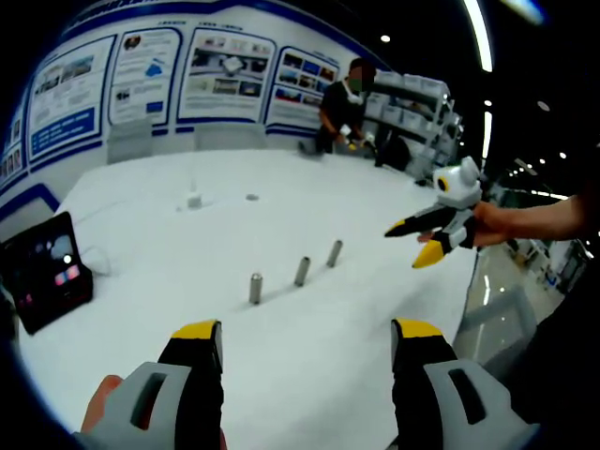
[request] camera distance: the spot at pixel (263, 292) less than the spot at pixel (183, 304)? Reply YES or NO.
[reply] NO.
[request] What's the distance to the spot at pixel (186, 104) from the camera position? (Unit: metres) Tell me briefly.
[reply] The range from the camera to the spot at pixel (186, 104) is 1.413 m.
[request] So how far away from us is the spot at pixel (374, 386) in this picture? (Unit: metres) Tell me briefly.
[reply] The camera sees the spot at pixel (374, 386) at a depth of 0.190 m.
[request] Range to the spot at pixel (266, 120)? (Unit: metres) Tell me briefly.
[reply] The distance between the lens and the spot at pixel (266, 120) is 2.076 m.
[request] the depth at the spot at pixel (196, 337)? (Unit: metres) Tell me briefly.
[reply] From where the picture was taken, the spot at pixel (196, 337) is about 0.076 m away.
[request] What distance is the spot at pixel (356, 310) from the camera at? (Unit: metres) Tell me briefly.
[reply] In this image, the depth of the spot at pixel (356, 310) is roughly 0.300 m.
